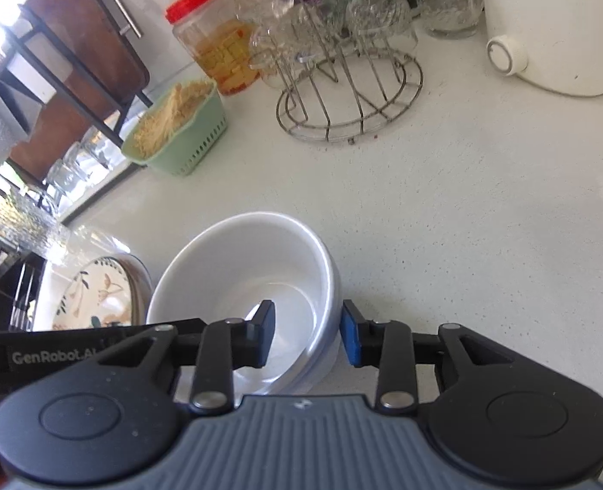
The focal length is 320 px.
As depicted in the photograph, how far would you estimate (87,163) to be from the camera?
1.531 ft

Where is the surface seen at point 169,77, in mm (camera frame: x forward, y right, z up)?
(474, -236, 294)

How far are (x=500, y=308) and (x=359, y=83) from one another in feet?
0.87

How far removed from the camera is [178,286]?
0.590 feet

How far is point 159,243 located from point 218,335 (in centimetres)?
28.2

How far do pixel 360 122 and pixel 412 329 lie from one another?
196mm

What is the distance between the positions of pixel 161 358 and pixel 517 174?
249 millimetres

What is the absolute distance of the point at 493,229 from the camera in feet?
0.63

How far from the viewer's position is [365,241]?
0.757 feet

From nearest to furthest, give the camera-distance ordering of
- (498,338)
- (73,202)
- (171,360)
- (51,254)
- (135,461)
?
(135,461) → (171,360) → (498,338) → (51,254) → (73,202)

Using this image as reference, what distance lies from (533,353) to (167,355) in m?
0.19

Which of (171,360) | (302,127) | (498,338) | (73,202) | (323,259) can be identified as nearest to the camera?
(171,360)

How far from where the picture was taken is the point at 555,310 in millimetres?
149

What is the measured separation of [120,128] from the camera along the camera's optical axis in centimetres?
39.7

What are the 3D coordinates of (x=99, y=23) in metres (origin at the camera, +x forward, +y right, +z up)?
(0.314, -0.303, 0.323)

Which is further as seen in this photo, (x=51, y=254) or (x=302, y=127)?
(x=51, y=254)

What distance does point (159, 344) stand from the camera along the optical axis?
0.261 feet

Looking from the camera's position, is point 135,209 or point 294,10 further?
point 135,209

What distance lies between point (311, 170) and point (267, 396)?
24.9cm

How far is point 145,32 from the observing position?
0.38m

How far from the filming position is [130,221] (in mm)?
385

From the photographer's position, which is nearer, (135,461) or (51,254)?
(135,461)

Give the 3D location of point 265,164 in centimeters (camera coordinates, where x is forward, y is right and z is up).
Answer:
(31.6, -3.7, 8.2)
